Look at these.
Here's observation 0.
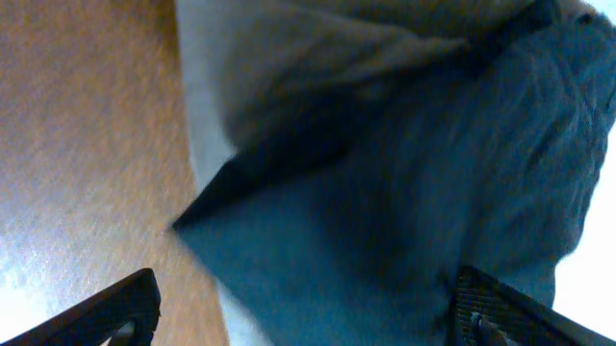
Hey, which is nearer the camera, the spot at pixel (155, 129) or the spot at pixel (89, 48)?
The spot at pixel (89, 48).
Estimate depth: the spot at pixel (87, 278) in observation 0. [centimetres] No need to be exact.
14 centimeters.
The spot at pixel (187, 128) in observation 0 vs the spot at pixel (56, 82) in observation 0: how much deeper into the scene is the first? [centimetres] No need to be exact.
3 centimeters.
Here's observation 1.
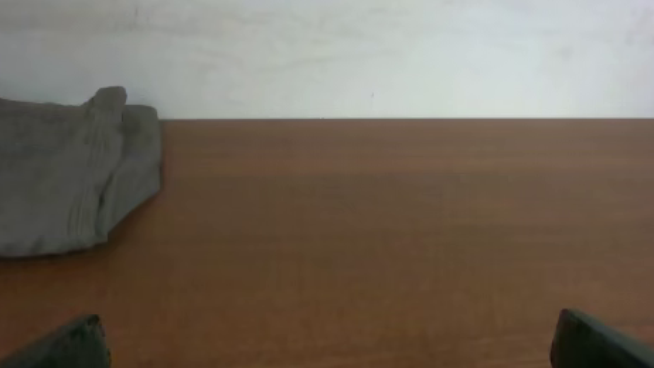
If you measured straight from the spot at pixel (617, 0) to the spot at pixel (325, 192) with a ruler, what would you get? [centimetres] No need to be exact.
48 centimeters.
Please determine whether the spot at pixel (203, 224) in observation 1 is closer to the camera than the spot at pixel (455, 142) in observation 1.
Yes.
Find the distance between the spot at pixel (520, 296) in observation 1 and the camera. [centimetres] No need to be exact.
36 centimeters.
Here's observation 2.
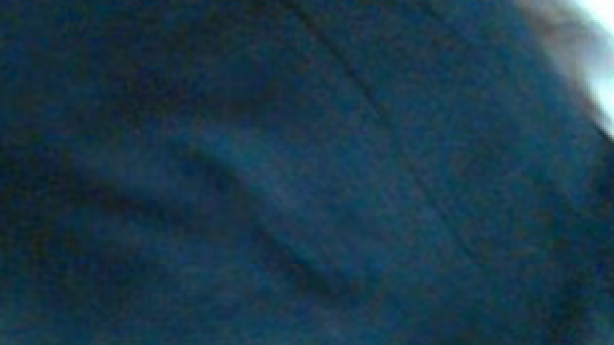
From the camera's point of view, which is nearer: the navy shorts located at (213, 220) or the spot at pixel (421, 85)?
The navy shorts located at (213, 220).
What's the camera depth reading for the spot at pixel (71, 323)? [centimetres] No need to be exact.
22 centimeters.
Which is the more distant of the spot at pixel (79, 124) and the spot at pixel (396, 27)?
The spot at pixel (396, 27).
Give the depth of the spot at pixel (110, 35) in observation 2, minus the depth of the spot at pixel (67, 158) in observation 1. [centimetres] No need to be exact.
-18 centimeters.
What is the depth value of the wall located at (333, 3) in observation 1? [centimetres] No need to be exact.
56 centimeters.
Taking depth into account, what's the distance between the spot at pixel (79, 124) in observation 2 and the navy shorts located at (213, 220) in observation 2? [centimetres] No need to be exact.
6 centimeters.
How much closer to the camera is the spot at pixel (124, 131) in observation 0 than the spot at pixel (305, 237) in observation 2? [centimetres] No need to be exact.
13 centimeters.
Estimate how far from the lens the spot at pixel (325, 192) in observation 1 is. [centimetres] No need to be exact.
47 centimeters.
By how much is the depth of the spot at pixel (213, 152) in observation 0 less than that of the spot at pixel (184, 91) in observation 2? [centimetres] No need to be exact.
11 centimeters.
